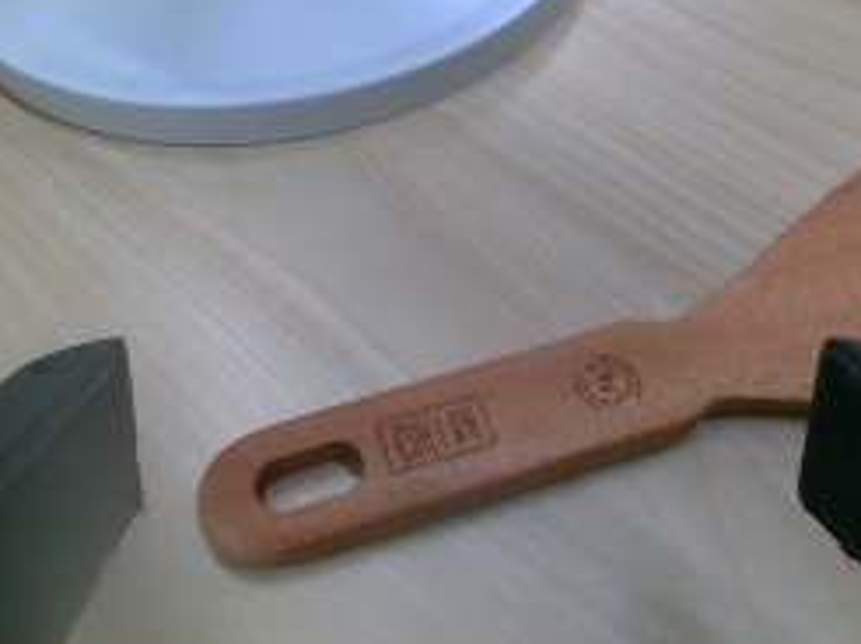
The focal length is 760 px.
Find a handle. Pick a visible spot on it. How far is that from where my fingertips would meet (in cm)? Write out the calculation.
Where the fingertips would meet: pixel (460, 378), depth ≈ 11.2 cm
Handle: pixel (512, 421), depth ≈ 13.6 cm
Forward = object depth - fingertip depth = 13.6 - 11.2 = 2.4 cm
Right of the fingertips ≈ 1.1 cm
Down from the fingertips ≈ 1.0 cm
Total distance = √(forward² + right² + down²) = √(2.4² + 1.1² + 1.0²) = 2.8 cm
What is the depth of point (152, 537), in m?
0.138
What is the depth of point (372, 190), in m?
0.181
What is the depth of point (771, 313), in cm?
14.8
